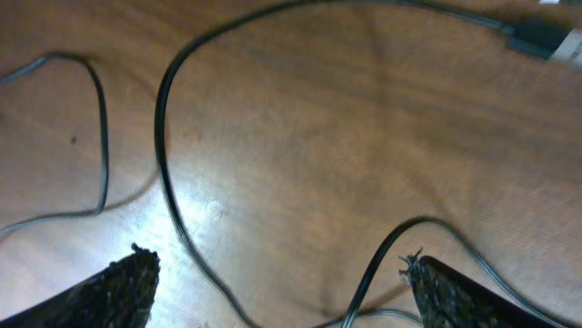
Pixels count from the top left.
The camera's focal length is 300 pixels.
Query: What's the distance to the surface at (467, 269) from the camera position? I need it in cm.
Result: About 15.1 centimetres.
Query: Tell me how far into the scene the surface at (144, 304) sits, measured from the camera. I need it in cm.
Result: About 8.5 centimetres.
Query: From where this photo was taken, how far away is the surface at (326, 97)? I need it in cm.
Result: About 16.5 centimetres.
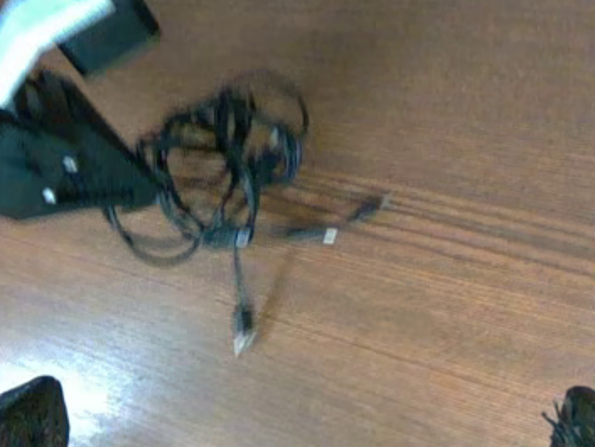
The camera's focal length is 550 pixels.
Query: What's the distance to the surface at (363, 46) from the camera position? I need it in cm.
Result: About 37.8 centimetres.
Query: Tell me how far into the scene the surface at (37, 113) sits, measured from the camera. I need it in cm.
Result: About 26.0 centimetres.
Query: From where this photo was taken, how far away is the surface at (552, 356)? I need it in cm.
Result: About 30.2 centimetres.
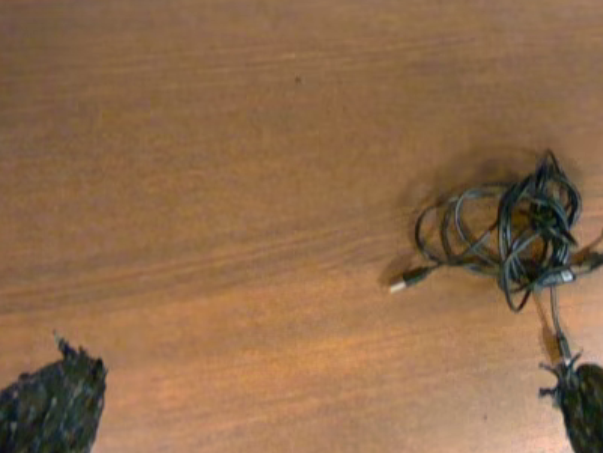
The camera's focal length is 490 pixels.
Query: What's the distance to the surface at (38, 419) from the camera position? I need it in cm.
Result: About 8.0 centimetres.
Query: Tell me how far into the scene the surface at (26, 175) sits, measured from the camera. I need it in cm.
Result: About 40.6 centimetres.
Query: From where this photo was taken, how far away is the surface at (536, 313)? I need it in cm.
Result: About 38.8 centimetres.
